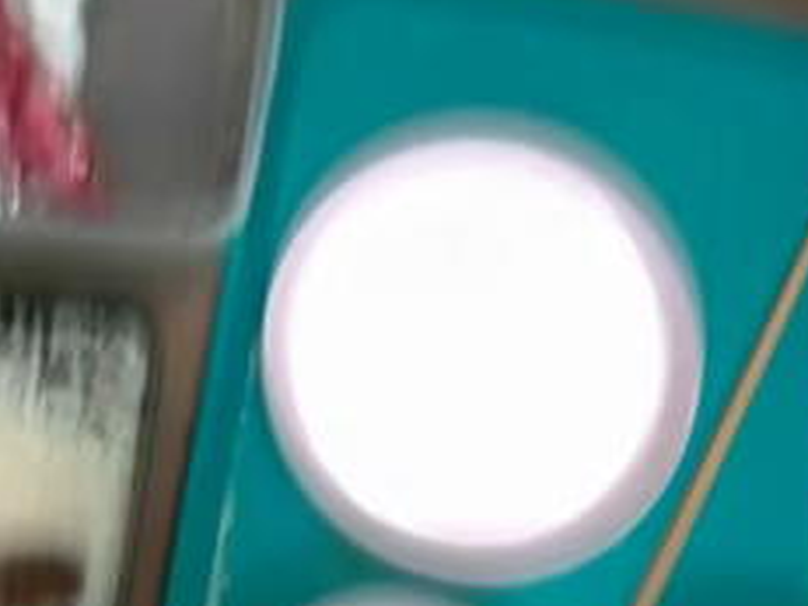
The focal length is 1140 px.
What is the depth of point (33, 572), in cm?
44.5
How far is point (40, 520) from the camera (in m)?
0.452
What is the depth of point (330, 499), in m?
0.463
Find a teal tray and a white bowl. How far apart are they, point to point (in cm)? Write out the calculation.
Teal tray: at (729, 103), depth ≈ 54.7 cm
White bowl: at (477, 306), depth ≈ 49.8 cm
Difference in the image plane ≈ 15.5 cm
Depth difference = 54.7 − 49.8 = 4.9 cm
Distance = √(difference in the image plane² + depth difference²) = √(15.5² + 4.9²) = 16.3 cm
